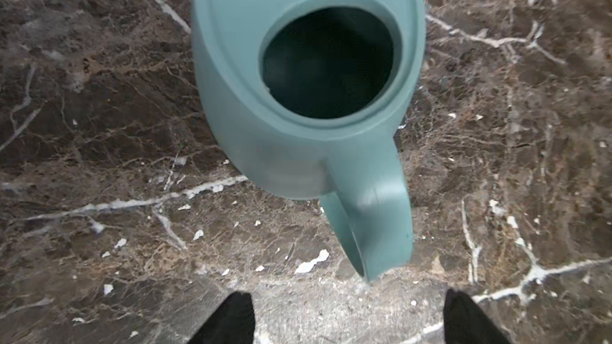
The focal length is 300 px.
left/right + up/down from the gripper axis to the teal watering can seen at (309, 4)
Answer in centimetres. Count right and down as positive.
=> (-1.3, -7.9)
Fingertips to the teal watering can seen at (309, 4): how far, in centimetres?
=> 9.2
